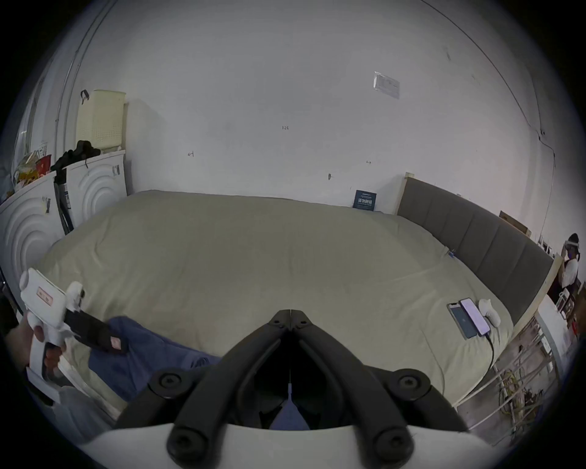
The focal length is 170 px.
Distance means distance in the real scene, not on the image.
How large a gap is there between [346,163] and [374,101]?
1.711 feet

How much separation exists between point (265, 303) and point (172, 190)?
1.223 m

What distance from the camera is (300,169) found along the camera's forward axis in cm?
109.5

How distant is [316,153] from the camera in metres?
1.050

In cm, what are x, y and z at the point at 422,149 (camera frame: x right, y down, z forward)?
(103.1, -68.2, 102.4)

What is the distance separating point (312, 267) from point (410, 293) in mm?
313

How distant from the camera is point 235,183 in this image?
1108 mm

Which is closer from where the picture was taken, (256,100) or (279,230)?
(279,230)

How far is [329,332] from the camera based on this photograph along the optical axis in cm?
31.3

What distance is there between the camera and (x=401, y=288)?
0.441m

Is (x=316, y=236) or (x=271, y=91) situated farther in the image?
(x=271, y=91)

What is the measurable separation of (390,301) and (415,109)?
55.70 inches

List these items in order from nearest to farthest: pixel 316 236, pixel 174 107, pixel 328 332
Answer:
1. pixel 328 332
2. pixel 316 236
3. pixel 174 107

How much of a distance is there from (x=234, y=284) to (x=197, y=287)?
9.2 cm

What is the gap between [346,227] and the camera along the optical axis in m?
0.789

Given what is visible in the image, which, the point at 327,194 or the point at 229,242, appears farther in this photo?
the point at 327,194

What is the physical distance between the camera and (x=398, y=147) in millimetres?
1029

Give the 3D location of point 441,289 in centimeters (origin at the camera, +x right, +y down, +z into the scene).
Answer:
(50.4, 18.7, 43.0)

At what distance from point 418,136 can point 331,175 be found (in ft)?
2.672

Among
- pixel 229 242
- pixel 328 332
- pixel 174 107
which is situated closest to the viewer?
pixel 328 332

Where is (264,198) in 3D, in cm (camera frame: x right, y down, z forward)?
(-18.1, -23.3, 107.3)

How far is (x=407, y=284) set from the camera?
45.6 centimetres

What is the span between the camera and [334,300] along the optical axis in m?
0.391
